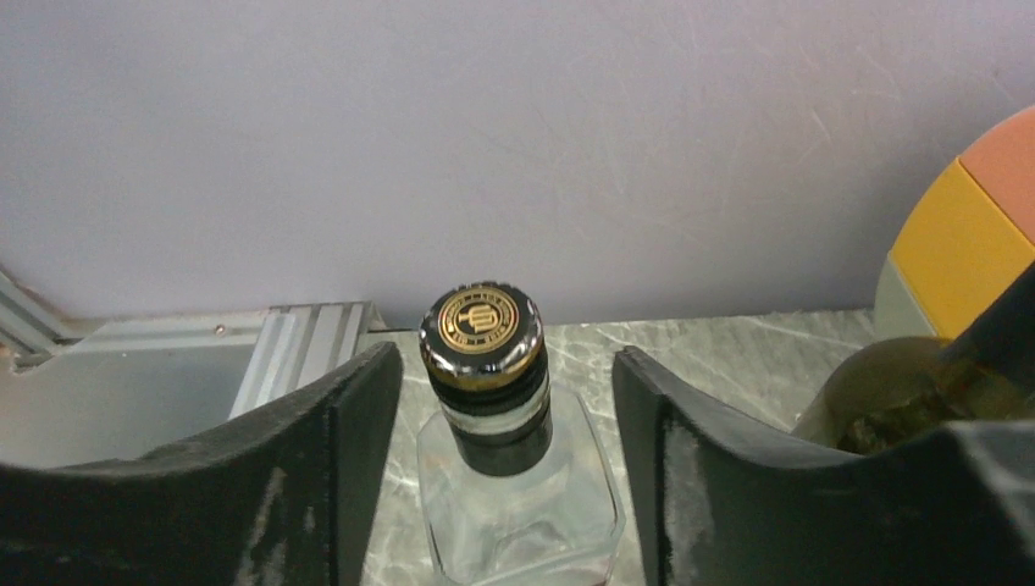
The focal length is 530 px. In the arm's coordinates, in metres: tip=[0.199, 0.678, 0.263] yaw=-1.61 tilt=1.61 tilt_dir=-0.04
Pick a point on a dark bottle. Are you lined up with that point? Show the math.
Dark bottle: at (914, 383)
Spot straight below the gripper: (506, 356)
Gap right in the picture ≈ 0.135 m
Gap up in the picture ≈ 0.009 m (measured in the arm's xy plane; from this camera angle, the point appears below the landing spot)
Picture right, in the arm's axes = (cos(yaw), sin(yaw)) = (cos(-1.61), sin(-1.61)) = (-0.039, -0.999)
Picture up, in the arm's axes = (-sin(yaw), cos(yaw)) = (0.999, -0.039)
Move = gap right * picture right + gap up * picture up = 0.135 * (-0.039, -0.999) + 0.009 * (0.999, -0.039) = (0.004, -0.135) m
New position = tip + move = (0.199, 0.678) + (0.004, -0.135) = (0.203, 0.543) m
Distance to move = sqrt(0.004^2 + (-0.135)^2) = 0.135 m
Lined up (within 0.02 m)? 0.135 >= 0.02, so no
